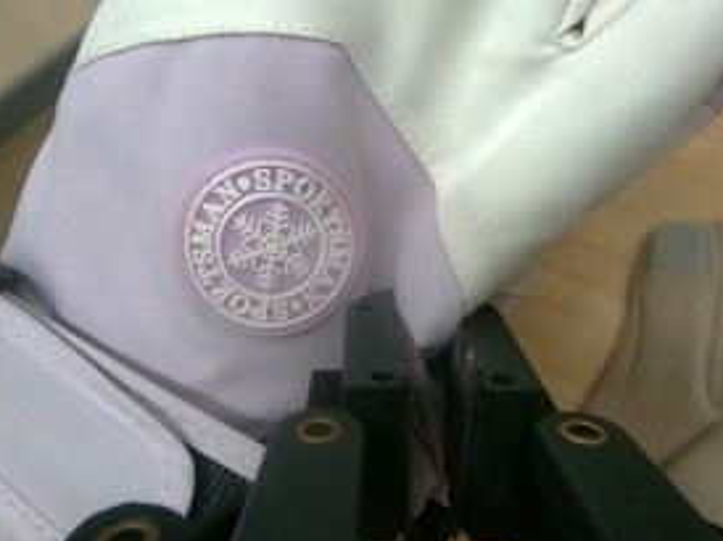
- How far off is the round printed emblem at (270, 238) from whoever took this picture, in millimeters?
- 88 mm
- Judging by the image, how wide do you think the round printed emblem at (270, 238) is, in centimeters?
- 2.6 cm
